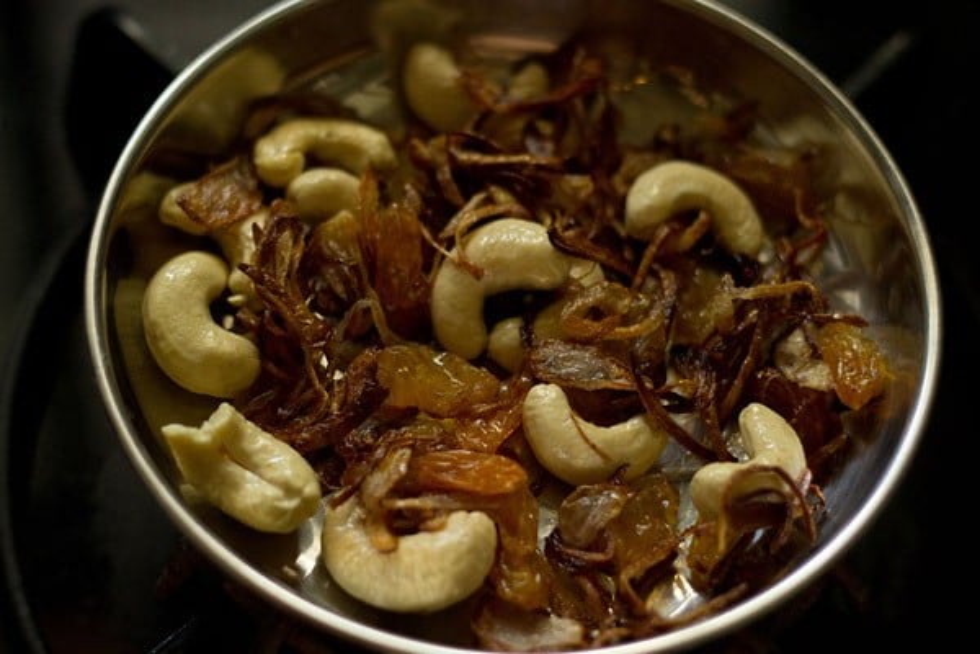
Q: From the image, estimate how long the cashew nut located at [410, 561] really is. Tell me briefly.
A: 1.0 in or so.
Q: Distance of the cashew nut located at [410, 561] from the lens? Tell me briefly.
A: Approximately 10.0 in.
